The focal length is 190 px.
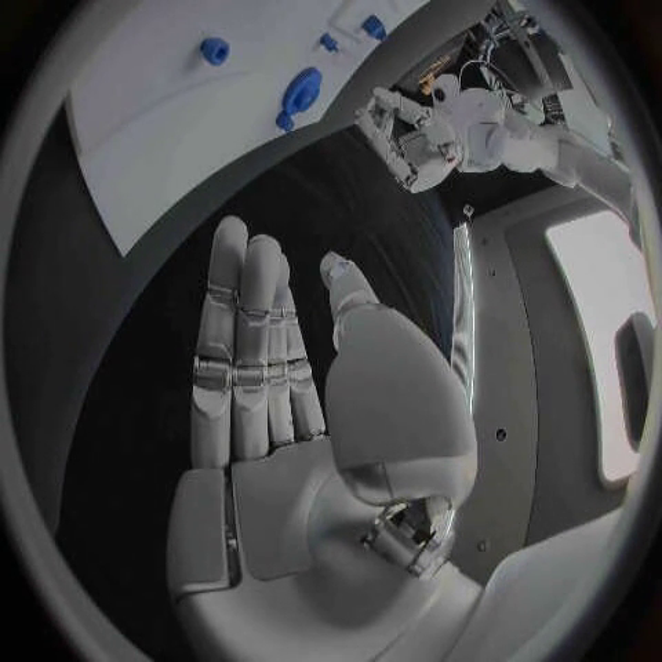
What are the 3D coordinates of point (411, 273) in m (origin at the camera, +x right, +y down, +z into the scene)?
(0.651, -0.335, 1.279)

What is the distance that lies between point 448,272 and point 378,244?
148.5 centimetres

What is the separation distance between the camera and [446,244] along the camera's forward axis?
203.5 centimetres

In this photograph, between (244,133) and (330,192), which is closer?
(244,133)

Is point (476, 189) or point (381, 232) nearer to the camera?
point (381, 232)

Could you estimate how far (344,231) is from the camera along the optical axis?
88.1cm

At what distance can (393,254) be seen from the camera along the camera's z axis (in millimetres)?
1150

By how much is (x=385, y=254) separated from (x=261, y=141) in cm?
101.7

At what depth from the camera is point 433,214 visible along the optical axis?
187.6cm

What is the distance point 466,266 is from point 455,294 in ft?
1.261

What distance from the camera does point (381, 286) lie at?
1023 mm

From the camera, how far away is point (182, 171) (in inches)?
4.68

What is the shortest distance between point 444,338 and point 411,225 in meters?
0.914

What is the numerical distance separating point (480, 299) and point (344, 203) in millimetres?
1721

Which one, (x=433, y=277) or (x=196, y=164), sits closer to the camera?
(x=196, y=164)

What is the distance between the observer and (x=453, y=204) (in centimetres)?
224.8

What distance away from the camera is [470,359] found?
1402mm

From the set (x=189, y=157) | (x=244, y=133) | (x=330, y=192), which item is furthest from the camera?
(x=330, y=192)

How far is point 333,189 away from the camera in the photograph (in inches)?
33.20

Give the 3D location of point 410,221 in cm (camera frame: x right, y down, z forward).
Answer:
(73.4, -74.8, 139.4)

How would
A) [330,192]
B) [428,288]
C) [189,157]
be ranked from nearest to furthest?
[189,157] < [330,192] < [428,288]

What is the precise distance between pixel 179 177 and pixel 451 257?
2.835 metres

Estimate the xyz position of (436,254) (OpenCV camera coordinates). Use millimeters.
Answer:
(1188, -641, 1703)
